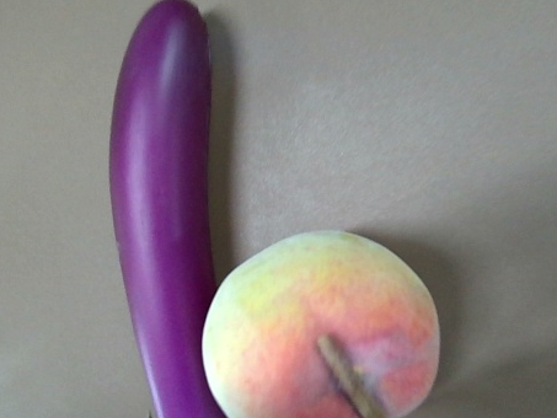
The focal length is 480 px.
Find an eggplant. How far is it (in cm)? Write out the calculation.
Pixel: (164, 229)
Edge pixels: (125, 286), (214, 278)
Size in pixels = √((214 − 125)² + (286 − 278)²) = 89 px
Actual size ≈ 3.7 cm
Depth = focal length × actual size / size in pixels = 480 × 3.7 / 89 = 20.0 cm
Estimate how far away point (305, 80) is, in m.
0.198
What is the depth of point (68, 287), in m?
0.254
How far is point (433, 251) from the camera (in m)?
0.190
